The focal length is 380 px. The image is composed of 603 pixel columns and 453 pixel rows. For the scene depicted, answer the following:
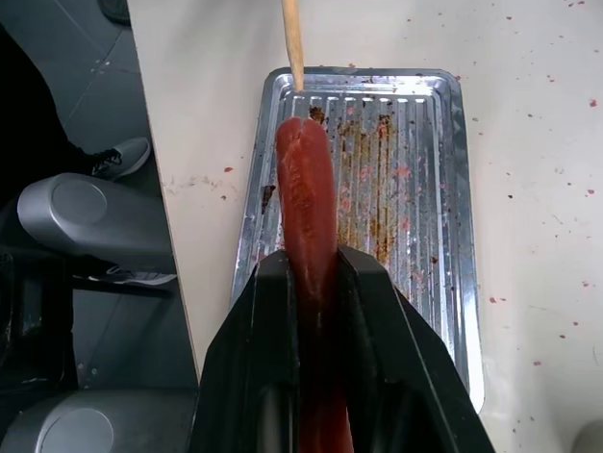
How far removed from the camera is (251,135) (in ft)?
0.850

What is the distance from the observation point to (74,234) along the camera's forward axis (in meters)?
0.375

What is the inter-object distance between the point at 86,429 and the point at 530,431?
0.312 meters

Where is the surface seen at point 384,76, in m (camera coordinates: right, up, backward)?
(0.056, 0.102, -0.259)

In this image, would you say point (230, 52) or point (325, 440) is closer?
point (325, 440)

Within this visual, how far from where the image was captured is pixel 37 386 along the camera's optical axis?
311 mm

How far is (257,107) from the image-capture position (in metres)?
0.268

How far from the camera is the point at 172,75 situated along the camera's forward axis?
0.288 metres

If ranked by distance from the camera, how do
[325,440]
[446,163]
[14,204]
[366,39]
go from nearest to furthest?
[325,440], [446,163], [366,39], [14,204]

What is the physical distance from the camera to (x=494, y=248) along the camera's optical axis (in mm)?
217

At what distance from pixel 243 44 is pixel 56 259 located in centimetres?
26.5

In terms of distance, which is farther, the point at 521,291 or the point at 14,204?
the point at 14,204

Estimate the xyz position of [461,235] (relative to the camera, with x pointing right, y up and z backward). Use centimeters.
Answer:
(9.0, -0.5, -21.7)

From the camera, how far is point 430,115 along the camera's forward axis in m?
0.247

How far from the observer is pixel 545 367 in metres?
0.193

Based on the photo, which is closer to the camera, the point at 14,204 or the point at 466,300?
the point at 466,300

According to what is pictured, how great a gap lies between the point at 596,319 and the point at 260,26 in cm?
29.5

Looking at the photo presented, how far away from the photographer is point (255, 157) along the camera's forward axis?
247 mm

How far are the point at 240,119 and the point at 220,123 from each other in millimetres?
15

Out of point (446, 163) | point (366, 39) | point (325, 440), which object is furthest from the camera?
point (366, 39)

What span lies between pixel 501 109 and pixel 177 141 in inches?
8.64

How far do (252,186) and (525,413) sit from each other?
0.626ft

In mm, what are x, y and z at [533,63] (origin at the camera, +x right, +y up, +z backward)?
(159, 111, -260)
